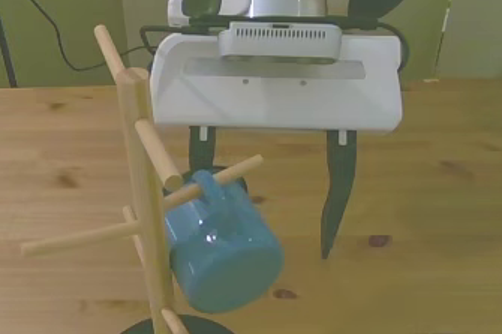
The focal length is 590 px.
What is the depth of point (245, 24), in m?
0.472
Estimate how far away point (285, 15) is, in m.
0.453
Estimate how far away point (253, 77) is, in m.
0.467
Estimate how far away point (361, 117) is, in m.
0.459
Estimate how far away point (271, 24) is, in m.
0.461
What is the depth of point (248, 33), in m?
0.473
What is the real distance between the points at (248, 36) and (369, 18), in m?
0.104
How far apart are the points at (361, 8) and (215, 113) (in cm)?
19.8
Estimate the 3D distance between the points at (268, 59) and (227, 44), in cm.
3.6
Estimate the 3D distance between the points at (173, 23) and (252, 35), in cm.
6.5
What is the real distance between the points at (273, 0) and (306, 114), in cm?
9.1
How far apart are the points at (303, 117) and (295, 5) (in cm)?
8.7
